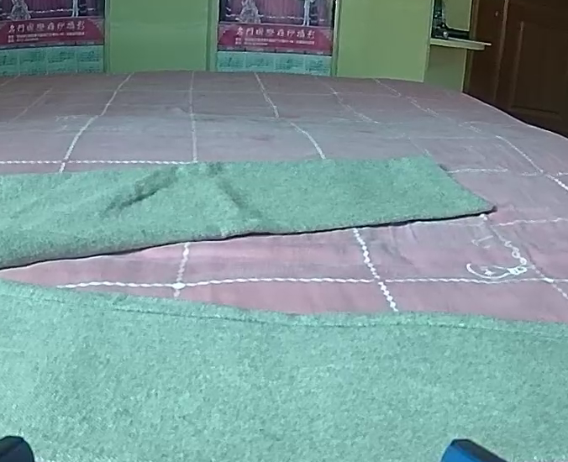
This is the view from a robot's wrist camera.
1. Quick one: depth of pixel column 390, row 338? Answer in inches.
11.9 inches.
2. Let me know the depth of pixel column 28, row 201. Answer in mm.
Maybe 510 millimeters.
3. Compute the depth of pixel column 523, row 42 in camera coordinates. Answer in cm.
It's 303.2 centimeters away.
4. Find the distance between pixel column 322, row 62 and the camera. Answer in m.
2.284 meters from the camera.
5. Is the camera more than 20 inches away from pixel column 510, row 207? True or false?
True.
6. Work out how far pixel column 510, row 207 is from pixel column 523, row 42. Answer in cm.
roughly 280.1 centimeters
